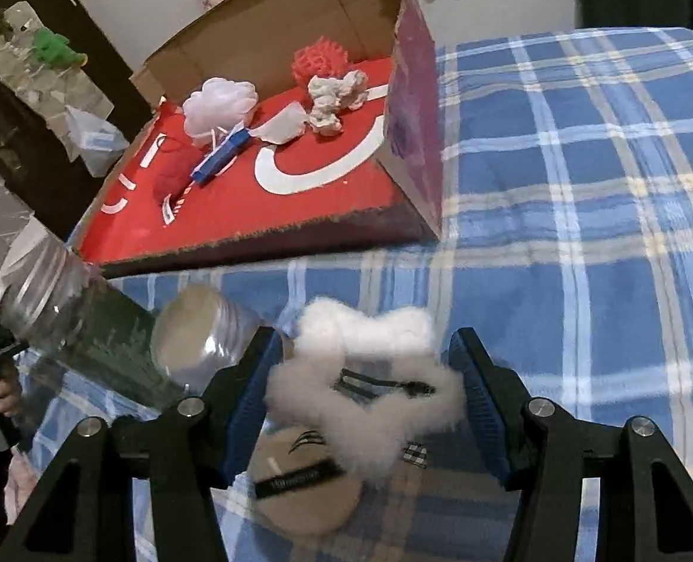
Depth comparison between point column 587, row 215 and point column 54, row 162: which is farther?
point column 54, row 162

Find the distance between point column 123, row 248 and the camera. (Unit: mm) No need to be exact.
348

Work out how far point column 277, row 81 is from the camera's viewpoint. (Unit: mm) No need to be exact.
388

